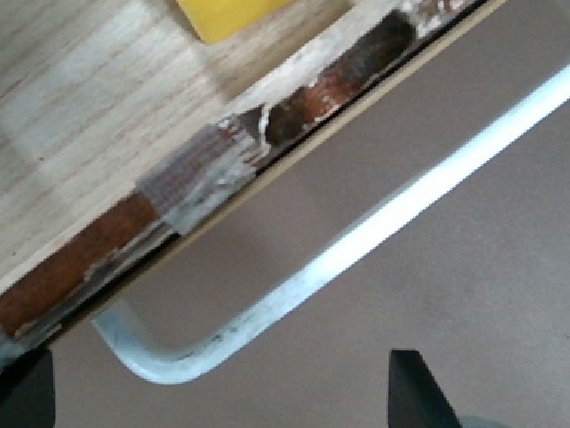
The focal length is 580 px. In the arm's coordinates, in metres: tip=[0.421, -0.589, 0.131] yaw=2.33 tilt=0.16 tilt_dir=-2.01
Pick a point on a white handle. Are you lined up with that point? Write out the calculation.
White handle: at (171, 368)
Spot straight below the gripper: (234, 346)
Error right in the picture ≈ -0.023 m
Error up in the picture ≈ -0.007 m
Picture right, in the arm's axes = (cos(yaw), sin(yaw)) = (cos(2.33), sin(2.33)) = (-0.688, 0.725)
Picture up, in the arm's axes = (-sin(yaw), cos(yaw)) = (-0.725, -0.688)
Move = error right · picture right + error up · picture up = -0.023 · (-0.688, 0.725) + (-0.007) · (-0.725, -0.688) = (0.021, -0.012) m
Target = tip + move = (0.421, -0.589) + (0.021, -0.012) = (0.442, -0.601) m
Distance to move = √(0.021² + (-0.012)²) = 0.024 m
Lined up (within 0.02 m)? 0.024 ≥ 0.02, so no
